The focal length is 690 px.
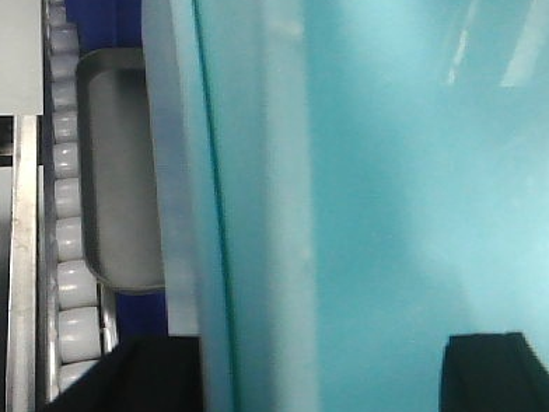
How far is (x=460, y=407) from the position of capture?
3.56 inches

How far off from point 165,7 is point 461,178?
0.369 feet

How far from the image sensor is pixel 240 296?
100mm

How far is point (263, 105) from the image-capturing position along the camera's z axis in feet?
0.308

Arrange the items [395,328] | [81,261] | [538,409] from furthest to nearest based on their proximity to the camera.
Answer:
[81,261]
[395,328]
[538,409]

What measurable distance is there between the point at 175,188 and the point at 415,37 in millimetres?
93

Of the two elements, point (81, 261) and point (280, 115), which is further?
point (81, 261)

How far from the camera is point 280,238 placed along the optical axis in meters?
0.093

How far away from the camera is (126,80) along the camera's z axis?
58.2cm

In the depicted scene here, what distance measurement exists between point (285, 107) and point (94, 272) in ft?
1.342

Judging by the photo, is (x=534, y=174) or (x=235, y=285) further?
(x=534, y=174)

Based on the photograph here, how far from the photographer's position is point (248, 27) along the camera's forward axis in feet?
0.321

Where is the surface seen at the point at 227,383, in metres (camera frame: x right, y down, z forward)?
(-0.006, 0.024, 0.097)

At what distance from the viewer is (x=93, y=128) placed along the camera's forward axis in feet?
1.814

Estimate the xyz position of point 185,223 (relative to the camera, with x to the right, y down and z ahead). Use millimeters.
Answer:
(-17, 3, 138)

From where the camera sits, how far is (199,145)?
0.111 m

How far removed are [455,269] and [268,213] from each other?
0.124m
